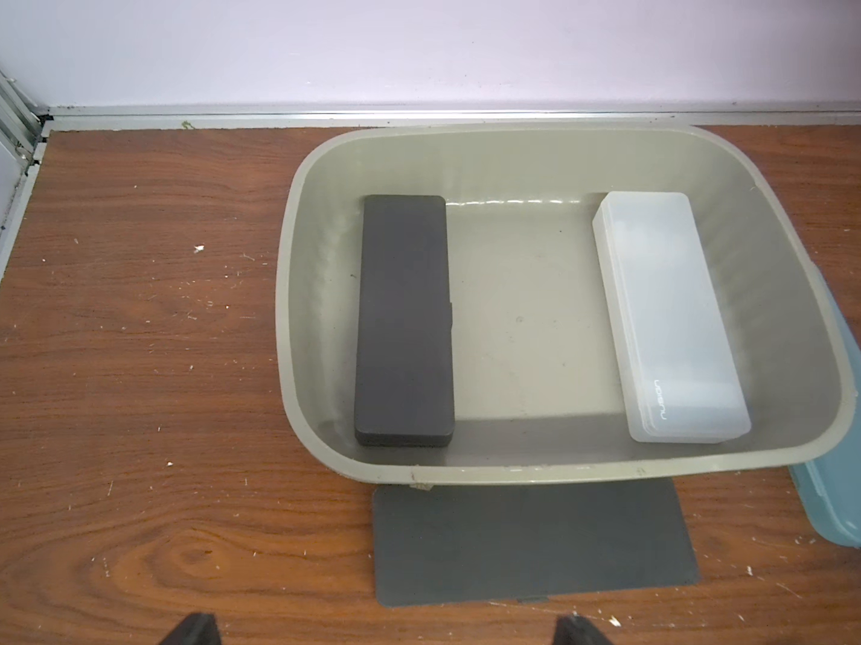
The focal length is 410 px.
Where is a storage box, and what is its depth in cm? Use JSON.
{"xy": [523, 182], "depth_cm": 35.0}
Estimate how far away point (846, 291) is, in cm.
34.2
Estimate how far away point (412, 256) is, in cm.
31.0
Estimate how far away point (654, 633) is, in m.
0.26
